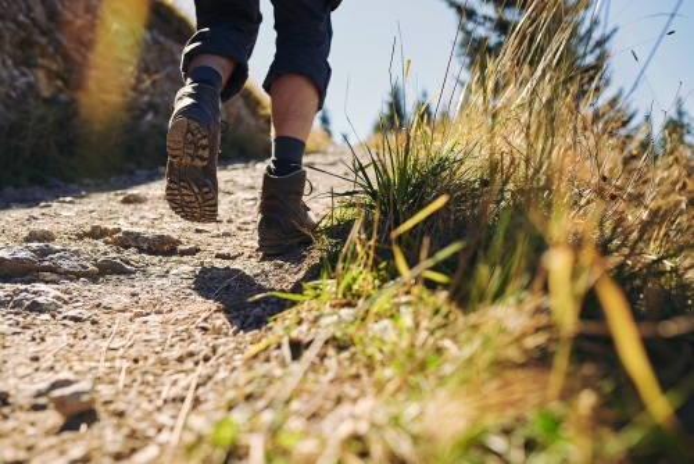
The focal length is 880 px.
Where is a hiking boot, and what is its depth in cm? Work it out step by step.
Pixel: (193, 153)
Edges: (190, 220), (196, 84)
Apparent span = √((196 - 190)² + (220 - 84)²) = 136 px
Actual span ≈ 26.1 cm
Depth = focal length × actual span / apparent span = 880 × 26.1 / 136 = 168.9 cm
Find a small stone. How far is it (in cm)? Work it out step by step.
Pixel: (145, 242)
Edges: (106, 239), (178, 245)
Apparent span = √((178 - 106)² + (245 - 239)²) = 72 px
Actual span ≈ 15.0 cm
Depth = focal length × actual span / apparent span = 880 × 15.0 / 72 = 183.3 cm
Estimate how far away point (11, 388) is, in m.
1.165
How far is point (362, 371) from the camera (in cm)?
111.9
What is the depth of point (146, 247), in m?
1.806
